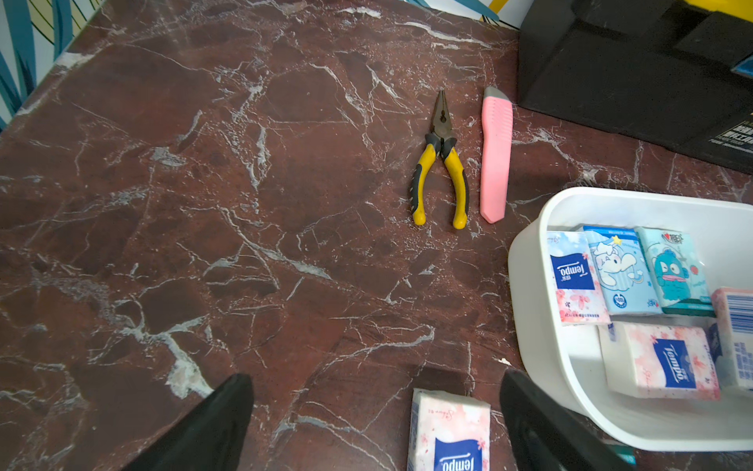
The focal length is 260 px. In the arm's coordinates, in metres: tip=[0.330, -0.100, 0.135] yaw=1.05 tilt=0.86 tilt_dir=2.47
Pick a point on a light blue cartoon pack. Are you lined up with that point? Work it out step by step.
Light blue cartoon pack: at (626, 283)
Spot straight below the gripper: (350, 364)
Error right in the image ≈ 0.230 m
Error up in the image ≈ 0.057 m
Image right, in the arm's axes = (cos(yaw), sin(yaw)) = (cos(1.05), sin(1.05)) = (0.498, 0.867)
Image up, in the arm's axes = (-sin(yaw), cos(yaw)) = (-0.867, 0.498)
Move = error right × image right + error up × image up = 0.230 × (0.498, 0.867) + 0.057 × (-0.867, 0.498) = (0.065, 0.228) m
New position = tip + move = (0.330, -0.100) + (0.065, 0.228) = (0.395, 0.128) m
Length of the move = √(0.065² + 0.228²) = 0.237 m
Lined up (within 0.02 m)? 0.237 ≥ 0.02, so no
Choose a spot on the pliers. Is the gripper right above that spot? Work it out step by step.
Pliers: at (440, 141)
Spot straight below the gripper: (350, 364)
Error right in the image ≈ 0.087 m
Error up in the image ≈ 0.198 m
Image right, in the arm's axes = (cos(yaw), sin(yaw)) = (cos(1.05), sin(1.05)) = (0.498, 0.867)
Image up, in the arm's axes = (-sin(yaw), cos(yaw)) = (-0.867, 0.498)
Move = error right × image right + error up × image up = 0.087 × (0.498, 0.867) + 0.198 × (-0.867, 0.498) = (-0.128, 0.174) m
New position = tip + move = (0.330, -0.100) + (-0.128, 0.174) = (0.202, 0.074) m
Length of the move = √((-0.128)² + 0.174²) = 0.216 m
Lined up (within 0.02 m)? 0.216 ≥ 0.02, so no
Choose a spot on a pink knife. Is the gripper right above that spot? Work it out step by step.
Pink knife: at (498, 106)
Spot straight below the gripper: (350, 364)
Error right in the image ≈ 0.157 m
Error up in the image ≈ 0.246 m
Image right, in the arm's axes = (cos(yaw), sin(yaw)) = (cos(1.05), sin(1.05)) = (0.498, 0.867)
Image up, in the arm's axes = (-sin(yaw), cos(yaw)) = (-0.867, 0.498)
Move = error right × image right + error up × image up = 0.157 × (0.498, 0.867) + 0.246 × (-0.867, 0.498) = (-0.135, 0.259) m
New position = tip + move = (0.330, -0.100) + (-0.135, 0.259) = (0.195, 0.159) m
Length of the move = √((-0.135)² + 0.259²) = 0.292 m
Lined up (within 0.02 m)? 0.292 ≥ 0.02, so no
